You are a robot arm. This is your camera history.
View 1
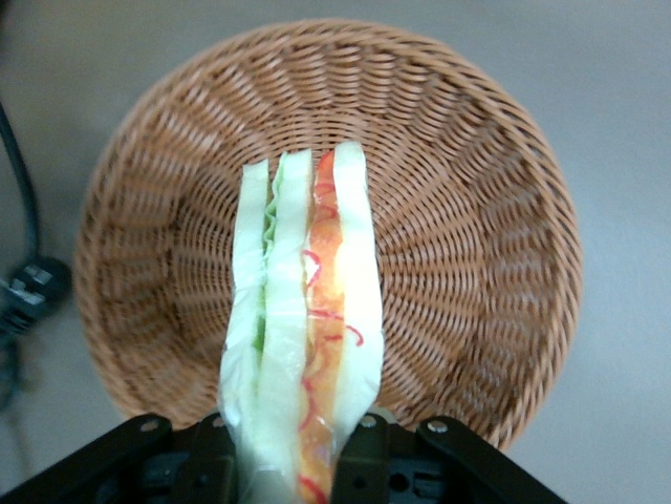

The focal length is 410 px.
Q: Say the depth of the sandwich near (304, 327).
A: approximately 11.5 centimetres
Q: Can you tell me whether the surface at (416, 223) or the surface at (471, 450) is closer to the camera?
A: the surface at (471, 450)
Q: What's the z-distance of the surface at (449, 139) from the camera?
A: approximately 25.2 centimetres
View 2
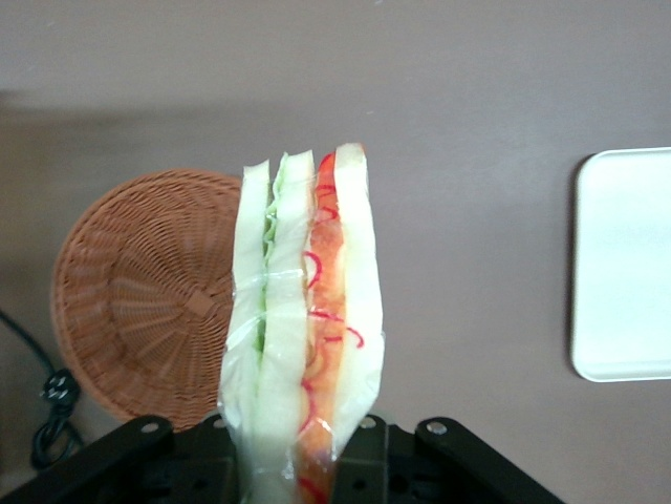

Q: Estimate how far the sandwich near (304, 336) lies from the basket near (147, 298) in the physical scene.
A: approximately 40.9 centimetres
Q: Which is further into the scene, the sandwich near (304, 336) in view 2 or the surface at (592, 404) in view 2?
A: the surface at (592, 404) in view 2
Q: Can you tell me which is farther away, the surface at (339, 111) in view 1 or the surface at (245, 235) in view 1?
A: the surface at (339, 111) in view 1
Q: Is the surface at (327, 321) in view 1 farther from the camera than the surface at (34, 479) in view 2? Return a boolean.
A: true
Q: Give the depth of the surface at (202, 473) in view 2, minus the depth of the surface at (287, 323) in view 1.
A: -2.7 centimetres
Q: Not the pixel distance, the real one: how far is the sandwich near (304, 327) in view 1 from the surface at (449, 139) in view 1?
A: approximately 18.3 centimetres
